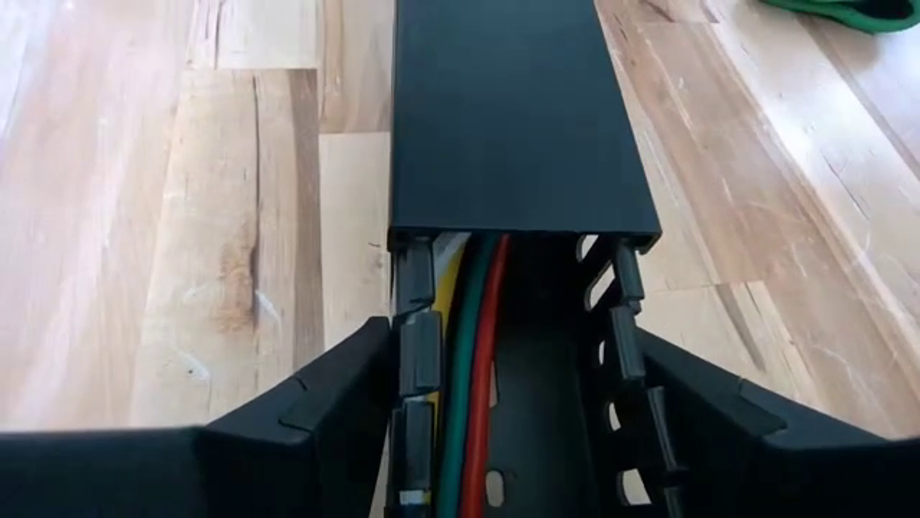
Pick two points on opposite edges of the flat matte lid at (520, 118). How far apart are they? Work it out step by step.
Real span ≈ 5.0 cm
Edge pixels: (395, 116), (628, 121)
Span in the image = √((628 - 395)² + (121 - 116)²) = 233 px
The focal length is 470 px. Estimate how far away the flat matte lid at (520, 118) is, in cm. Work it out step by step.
Distance = focal length × real span / span in the image = 470 × 5.0 / 233 = 10.1 cm
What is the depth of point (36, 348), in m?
0.108
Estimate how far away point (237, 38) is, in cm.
16.8
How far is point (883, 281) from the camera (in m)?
0.151
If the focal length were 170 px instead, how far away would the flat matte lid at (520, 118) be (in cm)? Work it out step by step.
Distance = focal length × real span / span in the image = 170 × 5.0 / 233 = 3.6 cm
